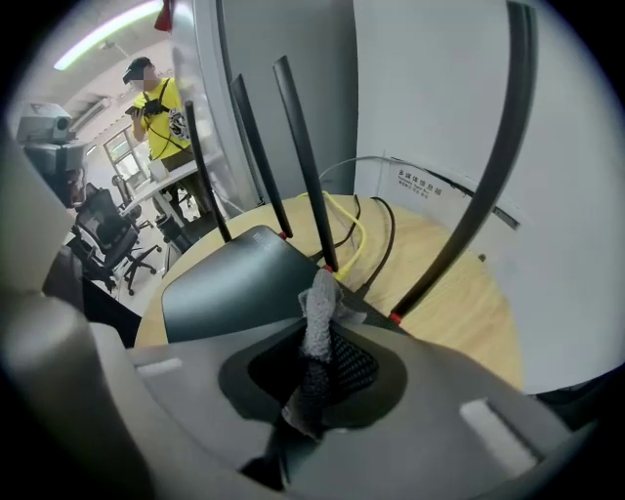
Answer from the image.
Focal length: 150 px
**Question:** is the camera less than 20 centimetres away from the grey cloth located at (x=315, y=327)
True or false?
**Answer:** True.

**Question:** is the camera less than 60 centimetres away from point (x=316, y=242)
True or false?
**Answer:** True.

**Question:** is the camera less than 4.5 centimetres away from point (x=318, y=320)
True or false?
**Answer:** False.

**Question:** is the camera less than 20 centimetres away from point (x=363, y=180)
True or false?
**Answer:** False.

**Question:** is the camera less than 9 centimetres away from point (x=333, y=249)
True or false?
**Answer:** False.

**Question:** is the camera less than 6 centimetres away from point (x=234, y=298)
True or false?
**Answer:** False.

